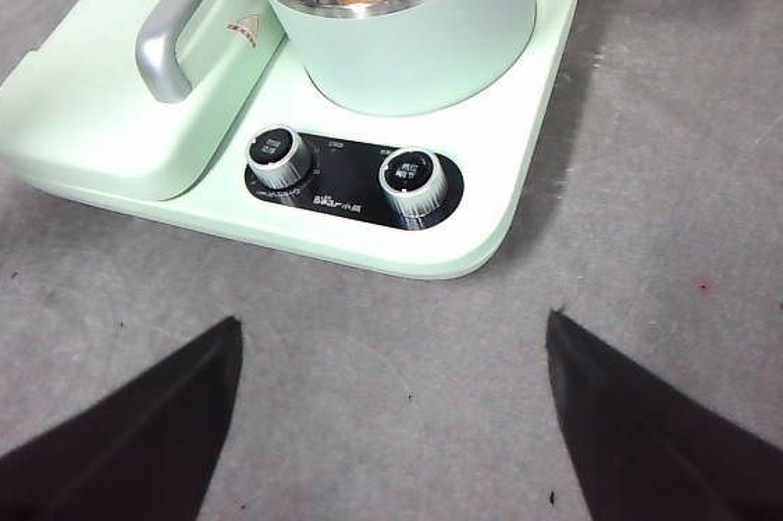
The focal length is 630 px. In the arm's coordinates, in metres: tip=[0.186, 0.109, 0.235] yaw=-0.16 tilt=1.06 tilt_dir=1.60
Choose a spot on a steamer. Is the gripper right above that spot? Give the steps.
Steamer: pixel (413, 28)
Going straight down, the gripper lands: below the image
Gap right in the image ≈ -0.017 m
Gap up in the image ≈ 0.206 m
Image right, in the arm's axes = (cos(yaw), sin(yaw)) = (cos(-0.16), sin(-0.16)) = (0.987, -0.159)
Image up, in the arm's axes = (-sin(yaw), cos(yaw)) = (0.159, 0.987)
Move = gap right · image right + gap up · image up = -0.017 · (0.987, -0.159) + 0.206 · (0.159, 0.987) = (0.016, 0.206) m
Target = tip + move = (0.186, 0.109) + (0.016, 0.206) = (0.202, 0.315) m
Distance to move = √(0.016² + 0.206²) = 0.207 m
Lined up (within 0.02 m)? 0.207 ≥ 0.02, so no
